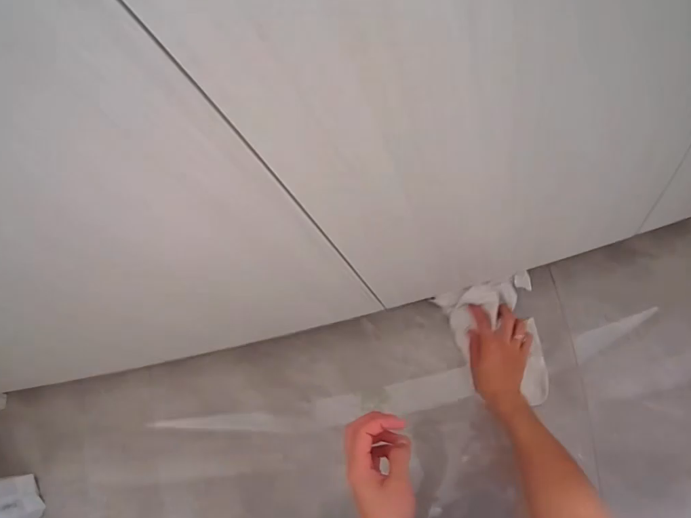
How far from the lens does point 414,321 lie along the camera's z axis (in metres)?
0.66

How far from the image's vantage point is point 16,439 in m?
0.85

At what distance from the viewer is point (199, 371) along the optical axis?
0.73m

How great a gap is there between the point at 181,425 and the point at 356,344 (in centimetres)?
37.7

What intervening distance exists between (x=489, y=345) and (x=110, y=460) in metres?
0.81

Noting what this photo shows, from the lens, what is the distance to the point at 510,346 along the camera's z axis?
1.845 feet

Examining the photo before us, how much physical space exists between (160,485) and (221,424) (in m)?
0.21

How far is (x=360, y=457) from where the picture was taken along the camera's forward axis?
0.36 m

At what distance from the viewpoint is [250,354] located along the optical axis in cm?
71.5

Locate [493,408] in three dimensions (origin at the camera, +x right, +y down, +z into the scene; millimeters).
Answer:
(201, 198, 509)

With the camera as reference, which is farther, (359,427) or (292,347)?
(292,347)

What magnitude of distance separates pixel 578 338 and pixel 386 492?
40.6cm

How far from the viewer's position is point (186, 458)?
0.68 metres

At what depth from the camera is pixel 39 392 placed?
859 millimetres

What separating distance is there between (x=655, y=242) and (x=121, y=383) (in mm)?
1055

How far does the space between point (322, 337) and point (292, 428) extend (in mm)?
164

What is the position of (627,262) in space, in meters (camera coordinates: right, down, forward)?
(0.456, 0.001, 0.563)

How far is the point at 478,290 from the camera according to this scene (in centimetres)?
60.2

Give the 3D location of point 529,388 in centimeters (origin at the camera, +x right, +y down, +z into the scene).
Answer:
(27.1, 18.5, 54.5)
